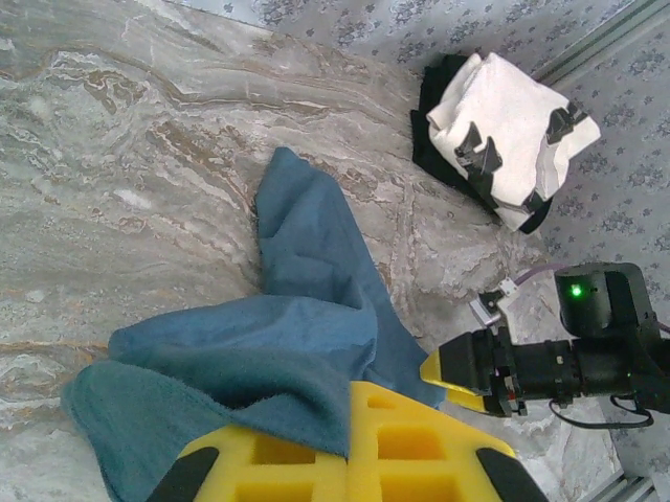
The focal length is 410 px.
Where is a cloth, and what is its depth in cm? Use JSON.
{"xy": [510, 135], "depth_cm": 59.3}
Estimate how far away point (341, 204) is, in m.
0.475
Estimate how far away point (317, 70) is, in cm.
56.9
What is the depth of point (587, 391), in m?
0.378
